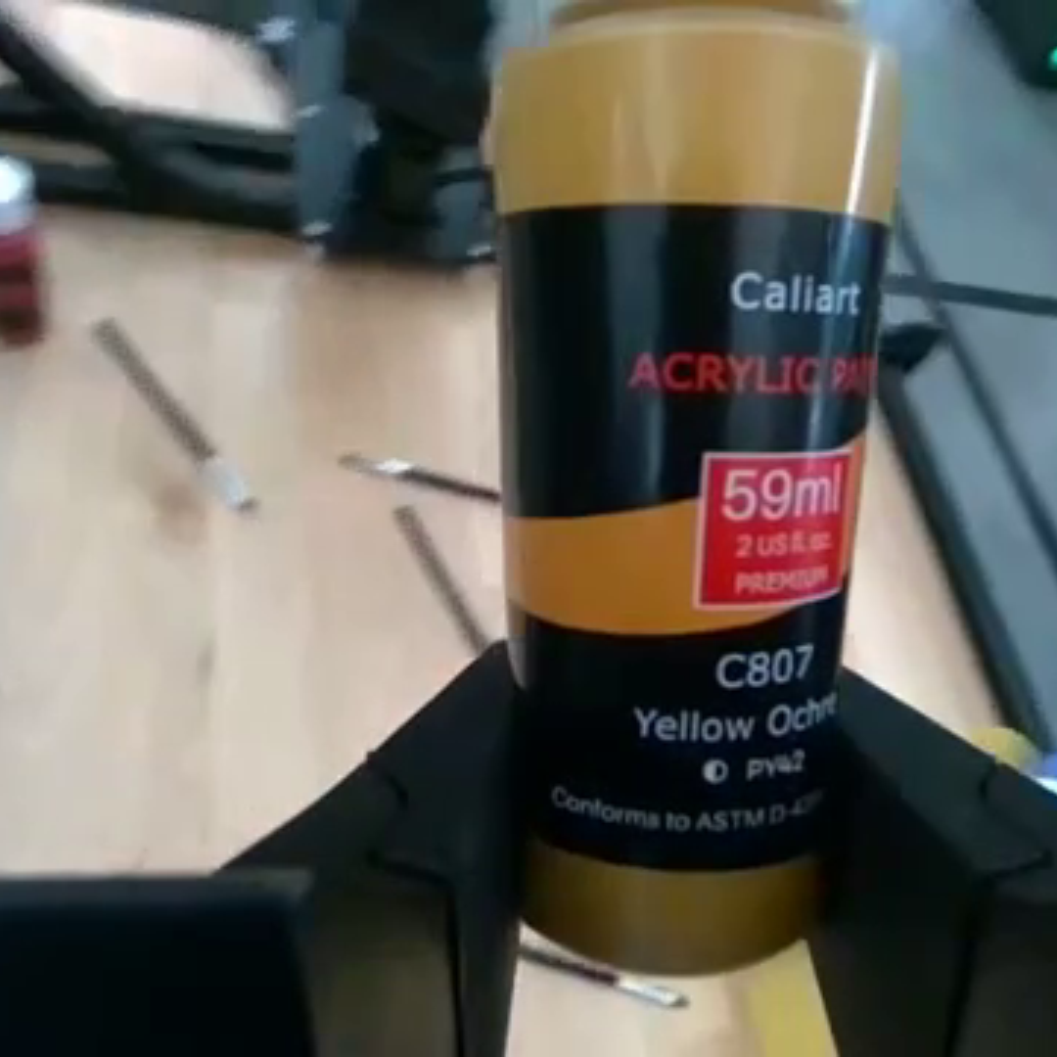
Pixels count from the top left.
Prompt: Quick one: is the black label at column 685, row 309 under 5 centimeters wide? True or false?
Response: true

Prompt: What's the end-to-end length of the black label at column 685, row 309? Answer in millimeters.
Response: ~52 millimeters

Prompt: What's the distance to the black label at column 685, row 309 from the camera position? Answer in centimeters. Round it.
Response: ~7 centimeters

